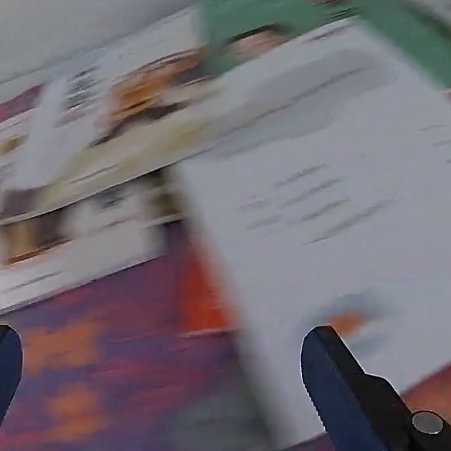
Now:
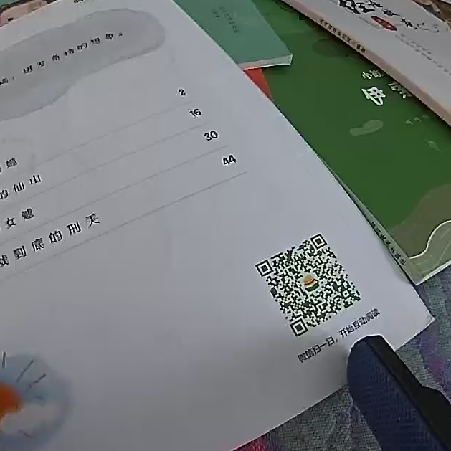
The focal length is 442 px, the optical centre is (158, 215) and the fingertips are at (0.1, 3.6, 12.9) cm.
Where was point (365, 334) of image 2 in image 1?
out of view
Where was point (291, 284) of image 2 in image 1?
out of view
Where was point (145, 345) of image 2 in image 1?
[436, 275]
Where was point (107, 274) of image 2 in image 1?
[401, 237]
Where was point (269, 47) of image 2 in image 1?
out of view
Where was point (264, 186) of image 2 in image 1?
out of view
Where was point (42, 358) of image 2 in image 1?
[377, 289]
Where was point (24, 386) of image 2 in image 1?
[366, 309]
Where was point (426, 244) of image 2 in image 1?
out of view
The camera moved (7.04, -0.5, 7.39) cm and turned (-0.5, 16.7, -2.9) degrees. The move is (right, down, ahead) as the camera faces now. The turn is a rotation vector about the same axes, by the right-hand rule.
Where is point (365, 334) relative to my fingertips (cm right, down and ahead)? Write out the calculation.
Same point in image 1: out of view, so can't triangulate
Depth by eye ≈ 11.3 cm
Right of the camera ≈ 5.9 cm
Down from the camera ≈ 3.4 cm
Offset = (right, down, depth) - fingertips = (5.9, 3.4, 11.3) - (0.1, 3.6, 12.9) = (5.8, -0.2, -1.6) cm
Would the fingertips close on that exact spot? no
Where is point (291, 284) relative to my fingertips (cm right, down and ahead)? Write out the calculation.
Same point in image 1: out of view, so can't triangulate
Depth by eye ≈ 12.1 cm
Right of the camera ≈ 3.8 cm
Down from the camera ≈ 2.0 cm
Offset = (right, down, depth) - fingertips = (3.8, 2.0, 12.1) - (0.1, 3.6, 12.9) = (3.7, -1.6, -0.8) cm
Would the fingertips close on that exact spot? no
